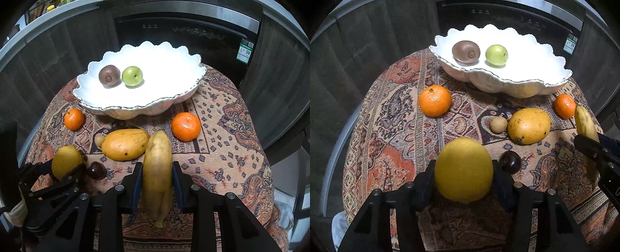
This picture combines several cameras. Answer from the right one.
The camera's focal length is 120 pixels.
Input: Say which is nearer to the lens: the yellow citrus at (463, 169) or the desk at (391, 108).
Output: the yellow citrus
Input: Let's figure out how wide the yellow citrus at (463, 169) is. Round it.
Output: 2 in
